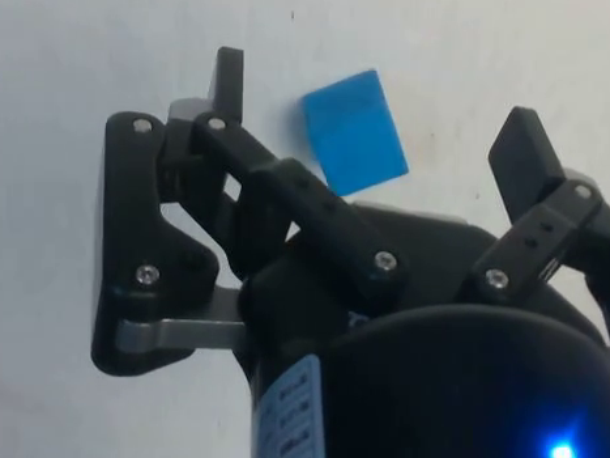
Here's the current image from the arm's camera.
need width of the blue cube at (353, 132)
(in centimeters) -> about 5.2 cm
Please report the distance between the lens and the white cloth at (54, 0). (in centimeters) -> about 46.7 cm
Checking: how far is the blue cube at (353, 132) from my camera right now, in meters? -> about 0.462 m
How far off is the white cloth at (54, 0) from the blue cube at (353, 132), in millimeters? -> about 191 mm
